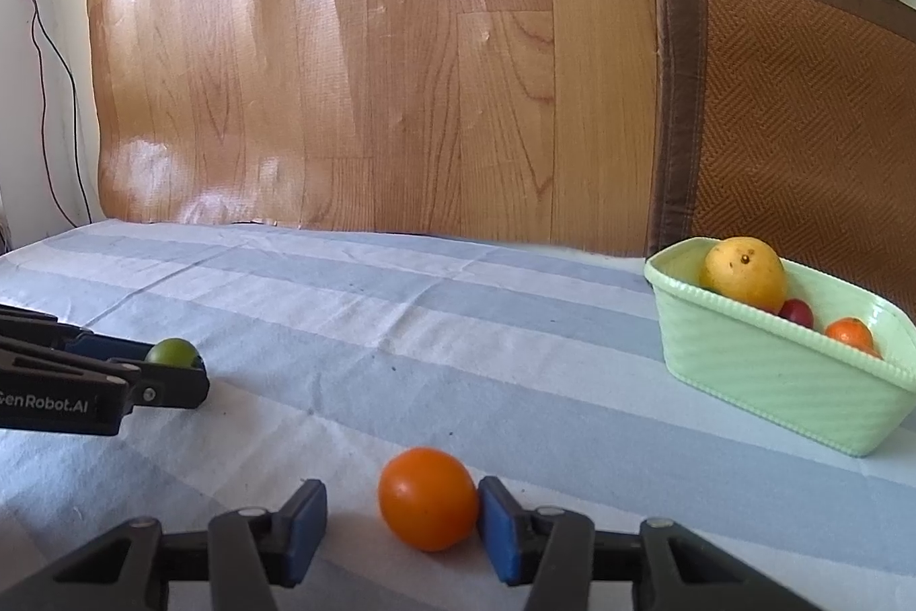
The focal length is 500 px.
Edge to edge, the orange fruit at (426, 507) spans 2.9 centimetres.
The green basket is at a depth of 18.5 centimetres.
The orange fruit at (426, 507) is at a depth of 13.5 centimetres.
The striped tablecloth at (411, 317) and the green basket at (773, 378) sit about 20.5 centimetres from each other.
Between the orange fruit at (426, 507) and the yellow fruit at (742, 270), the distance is 26.0 centimetres.
